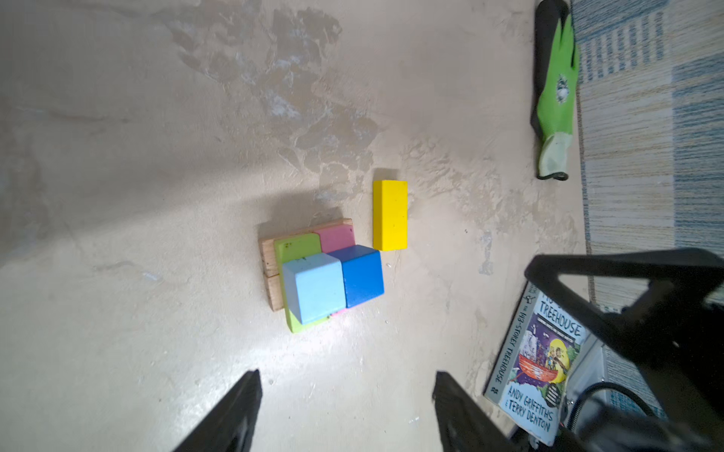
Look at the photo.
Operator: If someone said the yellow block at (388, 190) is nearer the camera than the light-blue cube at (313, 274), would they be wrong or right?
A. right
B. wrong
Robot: B.
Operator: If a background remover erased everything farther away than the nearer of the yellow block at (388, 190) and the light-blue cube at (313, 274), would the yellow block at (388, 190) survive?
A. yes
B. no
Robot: B.
